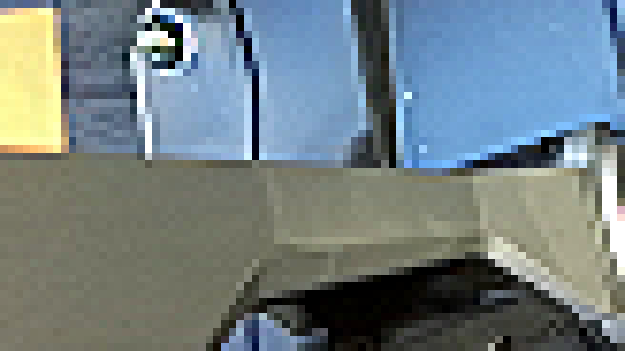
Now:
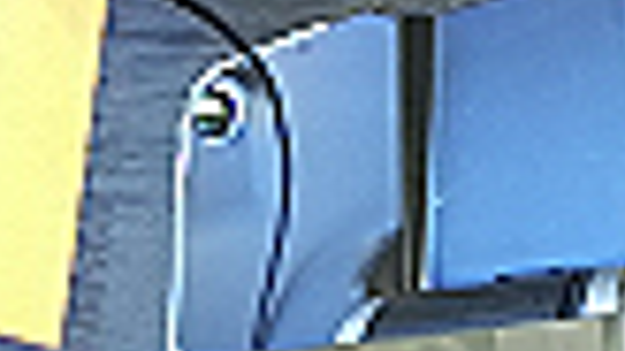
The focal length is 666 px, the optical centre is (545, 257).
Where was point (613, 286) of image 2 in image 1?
[587, 141]
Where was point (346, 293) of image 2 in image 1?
hidden
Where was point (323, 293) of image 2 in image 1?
hidden
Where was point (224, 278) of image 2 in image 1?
hidden
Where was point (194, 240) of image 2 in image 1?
hidden
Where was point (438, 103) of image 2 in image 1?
out of view
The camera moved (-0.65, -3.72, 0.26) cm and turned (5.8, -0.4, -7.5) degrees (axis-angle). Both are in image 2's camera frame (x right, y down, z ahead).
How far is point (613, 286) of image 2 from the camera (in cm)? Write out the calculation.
Same point in image 1: (587, 141)
Lens distortion: small
With the camera's turn undone = (587, 141) rotated by (-5.8, 0.4, 7.5) degrees = (601, 216)
Disparity in y = 216 − 286 = -70 px
Pixels from centre = 216 − 257 = -41 px
Depth = (focal length × move down − pixels from centre × move ahead) / disparity = (666 × (-3.72) − (-41) × 0.26) / (-70) = (-2477.52 − (-10.66)) / (-70) = -2466.86 / (-70) = 35.2 cm
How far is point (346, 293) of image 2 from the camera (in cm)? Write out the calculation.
Same point in image 1: hidden, so can't triangulate
Estimated depth ≈ 49.3 cm
